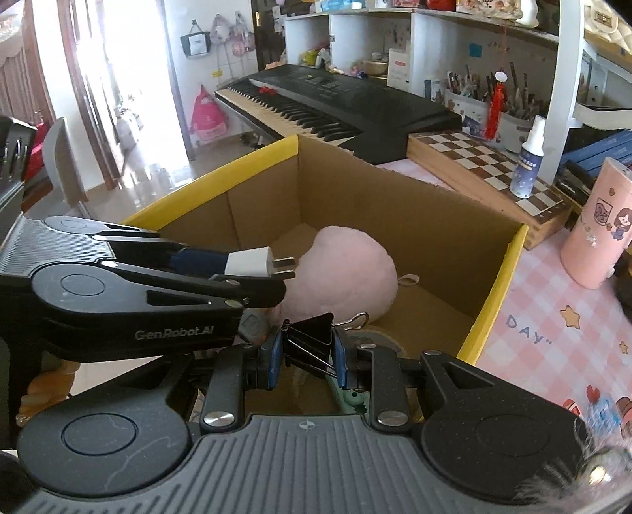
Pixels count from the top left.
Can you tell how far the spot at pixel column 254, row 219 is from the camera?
About 299 mm
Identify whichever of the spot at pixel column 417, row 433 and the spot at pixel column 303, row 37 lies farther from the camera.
The spot at pixel column 303, row 37
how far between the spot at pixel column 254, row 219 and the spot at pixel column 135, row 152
About 2758 mm
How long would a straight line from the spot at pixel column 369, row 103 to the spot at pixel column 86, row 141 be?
About 2360 mm
